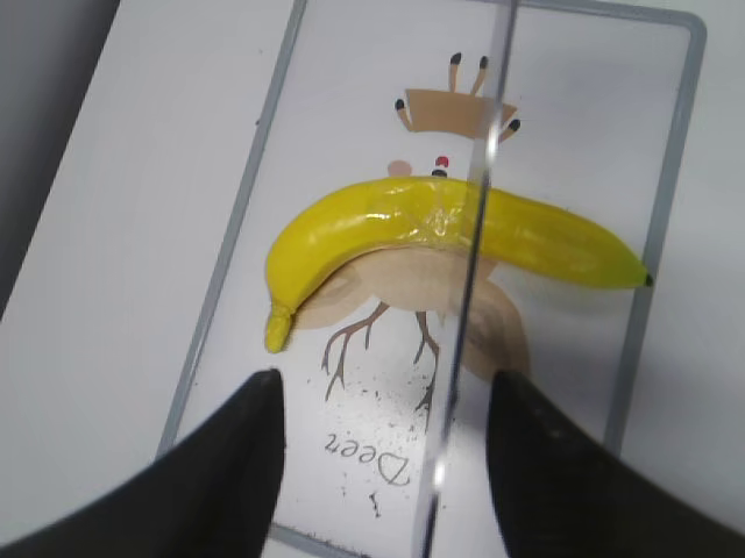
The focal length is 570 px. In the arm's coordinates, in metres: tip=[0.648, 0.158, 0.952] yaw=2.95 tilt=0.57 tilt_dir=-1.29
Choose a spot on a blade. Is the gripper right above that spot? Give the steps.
Blade: at (484, 148)
Spot straight below the gripper: (475, 375)
Offset right in the image ≈ 0.006 m
Offset up in the image ≈ 0.115 m
Image right, in the arm's axes = (cos(yaw), sin(yaw)) = (cos(2.95), sin(2.95)) = (-0.982, 0.190)
Image up, in the arm's axes = (-sin(yaw), cos(yaw)) = (-0.190, -0.982)
Move = offset right × image right + offset up × image up = 0.006 × (-0.982, 0.190) + 0.115 × (-0.190, -0.982) = (-0.028, -0.112) m
Goal = tip + move = (0.648, 0.158) + (-0.028, -0.112) = (0.620, 0.046) m
Distance to move = √((-0.028)² + (-0.112)²) = 0.115 m
Lined up (within 0.02 m)? 0.115 ≥ 0.02, so no
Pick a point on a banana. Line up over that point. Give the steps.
Banana: at (391, 212)
Spot straight below the gripper: (475, 375)
Offset right in the image ≈ -0.036 m
Offset up in the image ≈ 0.079 m
Image right, in the arm's axes = (cos(yaw), sin(yaw)) = (cos(2.95), sin(2.95)) = (-0.982, 0.190)
Image up, in the arm's axes = (-sin(yaw), cos(yaw)) = (-0.190, -0.982)
Move = offset right × image right + offset up × image up = -0.036 × (-0.982, 0.190) + 0.079 × (-0.190, -0.982) = (0.020, -0.084) m
Goal = tip + move = (0.648, 0.158) + (0.020, -0.084) = (0.668, 0.074) m
Distance to move = √(0.020² + (-0.084)²) = 0.086 m
Lined up already (within 0.02 m)? 0.086 ≥ 0.02, so no
